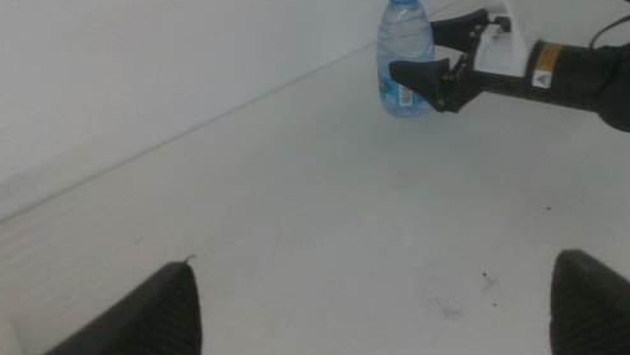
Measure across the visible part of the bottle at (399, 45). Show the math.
Real size: about 6.1 cm
Edge pixels: (376, 45), (432, 45)
Apparent size = 432 - 376 = 56 px
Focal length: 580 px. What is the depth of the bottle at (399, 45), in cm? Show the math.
Depth = focal length * real size / apparent size = 580 * 6.1 / 56 = 63.2 cm
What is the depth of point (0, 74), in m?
0.542
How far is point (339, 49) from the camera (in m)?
0.775
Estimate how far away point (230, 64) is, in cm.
68.8
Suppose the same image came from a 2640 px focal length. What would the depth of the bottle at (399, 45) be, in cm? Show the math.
Depth = focal length * real size / apparent size = 2640 * 6.1 / 56 = 287.6 cm
